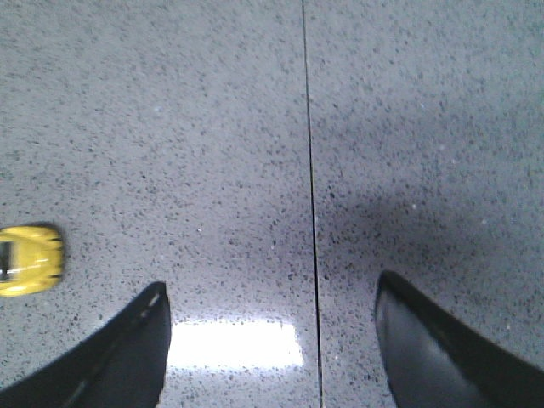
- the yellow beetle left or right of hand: left
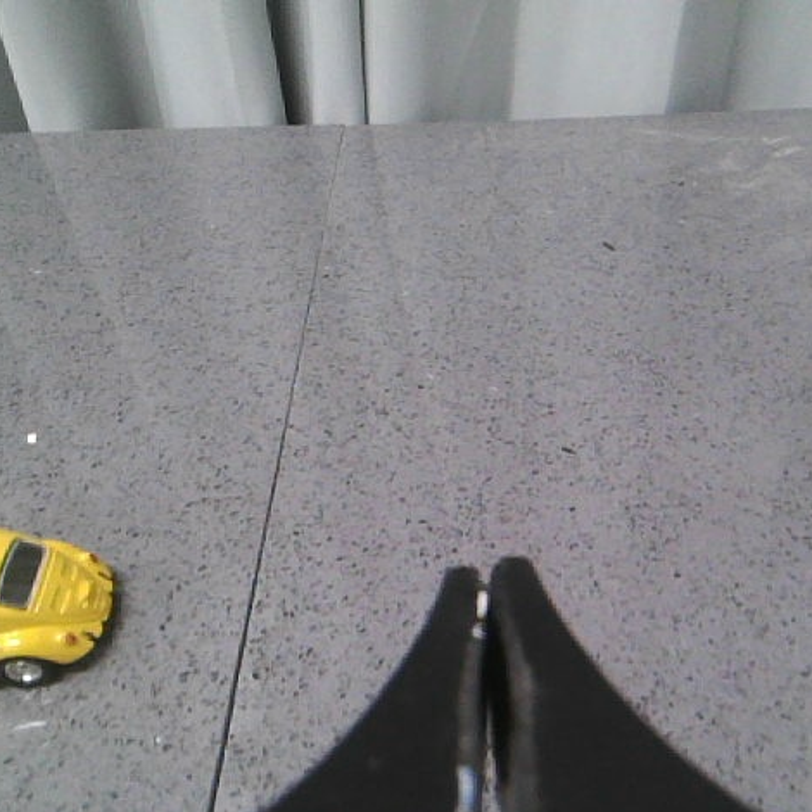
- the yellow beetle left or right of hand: left
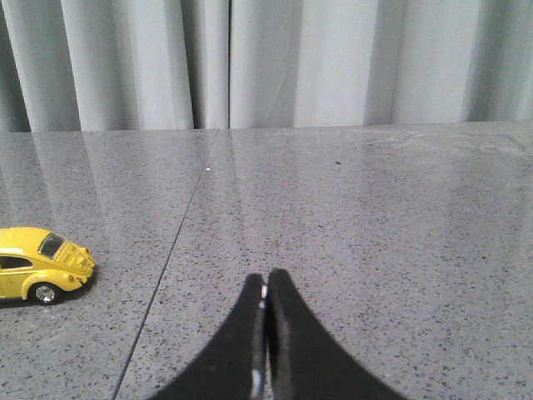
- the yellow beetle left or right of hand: left
